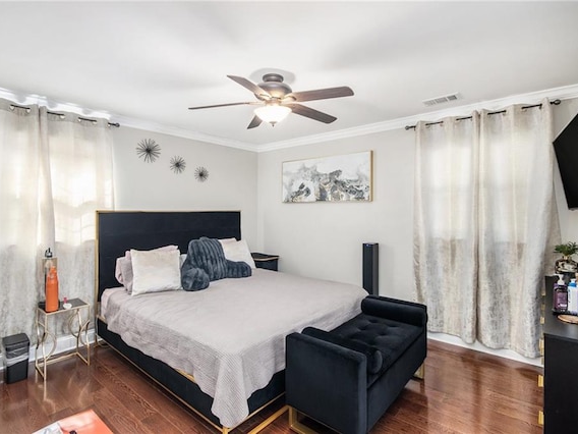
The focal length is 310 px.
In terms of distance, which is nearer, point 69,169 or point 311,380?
point 311,380

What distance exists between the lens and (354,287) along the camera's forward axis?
3.45 metres

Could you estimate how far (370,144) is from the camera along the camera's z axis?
13.8 ft

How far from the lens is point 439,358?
3300 mm

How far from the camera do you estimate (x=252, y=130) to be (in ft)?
14.3

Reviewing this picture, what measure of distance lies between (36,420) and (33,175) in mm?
2117

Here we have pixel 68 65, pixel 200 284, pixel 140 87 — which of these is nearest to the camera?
pixel 68 65

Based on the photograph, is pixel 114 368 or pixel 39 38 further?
pixel 114 368

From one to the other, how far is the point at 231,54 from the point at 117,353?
3139mm

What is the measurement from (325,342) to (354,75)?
207 cm

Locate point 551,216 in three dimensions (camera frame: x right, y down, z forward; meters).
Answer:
(2.41, 0.00, 2.99)

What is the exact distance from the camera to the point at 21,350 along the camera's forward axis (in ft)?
8.81

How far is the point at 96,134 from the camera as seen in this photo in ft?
11.1

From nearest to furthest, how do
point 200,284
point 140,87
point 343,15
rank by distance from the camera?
1. point 343,15
2. point 140,87
3. point 200,284

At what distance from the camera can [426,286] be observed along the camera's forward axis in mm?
3715

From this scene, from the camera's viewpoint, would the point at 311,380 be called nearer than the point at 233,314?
Yes

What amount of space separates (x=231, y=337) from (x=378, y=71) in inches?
90.5

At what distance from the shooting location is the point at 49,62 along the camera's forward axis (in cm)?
230

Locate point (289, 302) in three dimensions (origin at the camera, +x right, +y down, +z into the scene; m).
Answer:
(0.00, 0.77, 2.86)

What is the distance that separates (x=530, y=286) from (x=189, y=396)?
3158 mm

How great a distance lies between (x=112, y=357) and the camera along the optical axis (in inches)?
125

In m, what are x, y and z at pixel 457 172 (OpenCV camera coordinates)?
(1.85, -0.49, 3.53)

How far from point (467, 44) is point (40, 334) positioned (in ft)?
14.5
